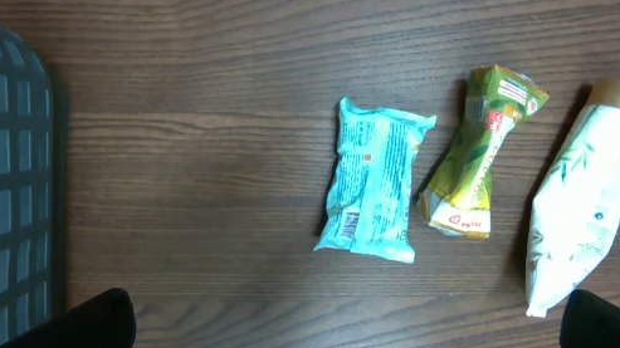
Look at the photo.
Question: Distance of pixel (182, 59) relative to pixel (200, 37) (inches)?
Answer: 0.9 in

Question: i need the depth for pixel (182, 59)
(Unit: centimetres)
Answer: 34.9 cm

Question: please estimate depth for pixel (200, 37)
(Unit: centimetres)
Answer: 34.7 cm

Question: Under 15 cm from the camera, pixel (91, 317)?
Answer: yes

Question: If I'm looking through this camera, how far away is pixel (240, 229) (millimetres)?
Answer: 357 mm

